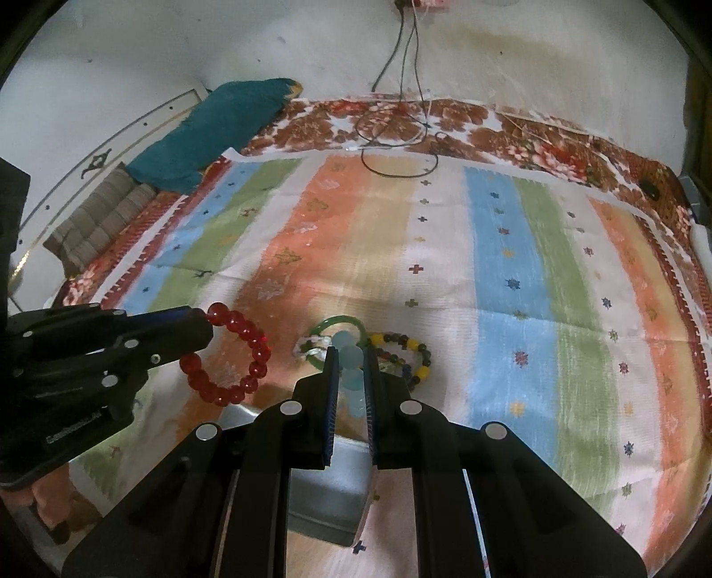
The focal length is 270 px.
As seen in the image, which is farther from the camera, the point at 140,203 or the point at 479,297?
the point at 140,203

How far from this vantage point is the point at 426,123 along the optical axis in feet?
2.16

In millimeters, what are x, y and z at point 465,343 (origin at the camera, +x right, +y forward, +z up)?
(125, 288, -60)

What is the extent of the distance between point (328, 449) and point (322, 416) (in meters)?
0.01

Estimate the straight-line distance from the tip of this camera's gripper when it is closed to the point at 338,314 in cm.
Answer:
20.5

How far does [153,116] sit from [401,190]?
1002 millimetres

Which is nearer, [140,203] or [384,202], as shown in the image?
[384,202]

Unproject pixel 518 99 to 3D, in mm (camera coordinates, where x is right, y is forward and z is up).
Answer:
(531, 607, 622)

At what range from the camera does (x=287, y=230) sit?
17.34 inches

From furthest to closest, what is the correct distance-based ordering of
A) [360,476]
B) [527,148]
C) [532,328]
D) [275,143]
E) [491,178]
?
[275,143] > [527,148] > [491,178] > [532,328] > [360,476]

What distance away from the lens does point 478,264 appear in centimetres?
36.0

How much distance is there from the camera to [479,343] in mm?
286

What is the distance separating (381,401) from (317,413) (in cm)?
2.1

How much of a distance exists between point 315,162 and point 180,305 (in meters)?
0.43

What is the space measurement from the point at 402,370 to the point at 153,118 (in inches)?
46.38

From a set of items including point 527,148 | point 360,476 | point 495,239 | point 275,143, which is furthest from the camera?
point 275,143

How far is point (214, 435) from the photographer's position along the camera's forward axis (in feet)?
0.20

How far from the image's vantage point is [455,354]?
11.16 inches

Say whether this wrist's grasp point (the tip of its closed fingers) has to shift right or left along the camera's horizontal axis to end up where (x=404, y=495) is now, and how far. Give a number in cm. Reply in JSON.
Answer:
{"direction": "right", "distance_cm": 4.5}

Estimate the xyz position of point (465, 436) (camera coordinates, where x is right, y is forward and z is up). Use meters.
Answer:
(0.032, 0.068, -0.043)

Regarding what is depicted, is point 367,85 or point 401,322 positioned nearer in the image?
point 401,322

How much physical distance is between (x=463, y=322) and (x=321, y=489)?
0.24m

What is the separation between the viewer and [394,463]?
6.7 cm

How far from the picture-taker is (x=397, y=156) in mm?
571

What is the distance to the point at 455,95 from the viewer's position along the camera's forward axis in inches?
26.89

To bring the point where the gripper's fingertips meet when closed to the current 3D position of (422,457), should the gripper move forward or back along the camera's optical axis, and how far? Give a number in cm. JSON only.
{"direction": "back", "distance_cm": 7.1}

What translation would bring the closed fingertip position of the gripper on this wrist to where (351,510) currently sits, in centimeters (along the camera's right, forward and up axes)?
(-0.5, 6.5, -16.7)
